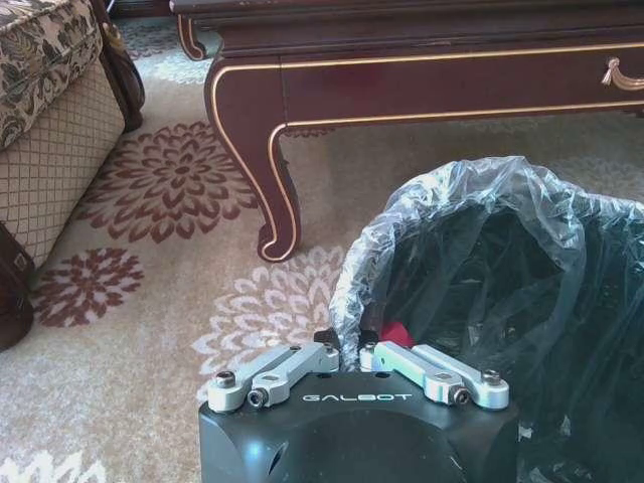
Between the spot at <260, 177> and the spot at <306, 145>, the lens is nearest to the spot at <260, 177>.
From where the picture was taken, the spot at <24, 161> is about 30.5 inches away.
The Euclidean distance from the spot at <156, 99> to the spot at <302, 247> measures 39.6 inches.
